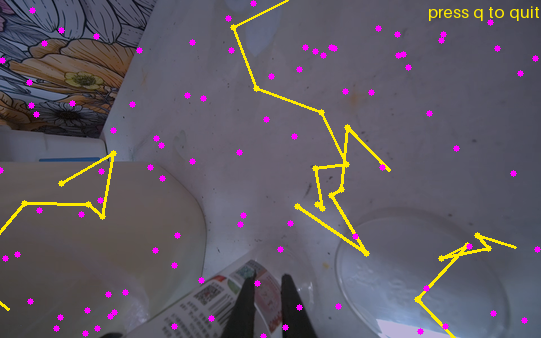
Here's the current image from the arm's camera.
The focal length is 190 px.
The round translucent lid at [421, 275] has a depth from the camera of 10 cm.
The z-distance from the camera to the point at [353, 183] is 12 cm.
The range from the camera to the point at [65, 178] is 18 cm.
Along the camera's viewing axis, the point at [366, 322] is 12 cm out.
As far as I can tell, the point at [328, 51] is 12 cm from the camera.
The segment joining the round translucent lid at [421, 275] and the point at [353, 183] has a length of 5 cm.
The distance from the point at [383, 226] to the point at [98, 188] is 24 cm.
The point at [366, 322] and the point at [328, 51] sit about 16 cm from each other.
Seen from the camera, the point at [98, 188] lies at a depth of 18 cm.
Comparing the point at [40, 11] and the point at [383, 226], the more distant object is the point at [40, 11].
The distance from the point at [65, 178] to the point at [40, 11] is 25 cm.
